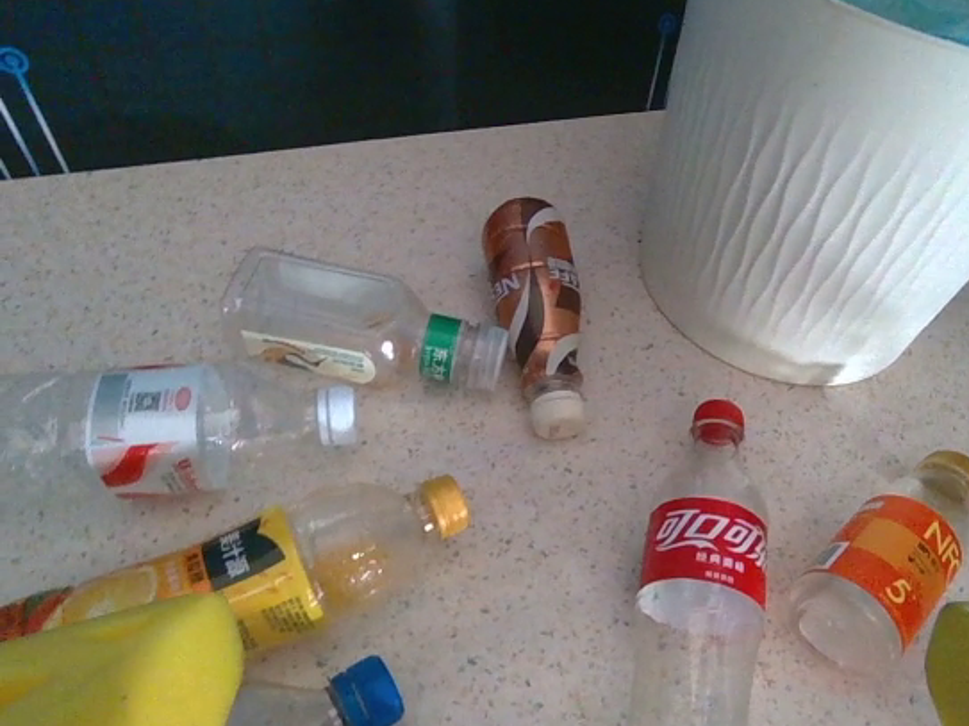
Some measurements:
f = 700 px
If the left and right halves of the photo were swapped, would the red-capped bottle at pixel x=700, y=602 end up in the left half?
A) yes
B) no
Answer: A
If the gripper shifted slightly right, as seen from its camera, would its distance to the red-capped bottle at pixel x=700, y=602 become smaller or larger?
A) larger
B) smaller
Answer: B
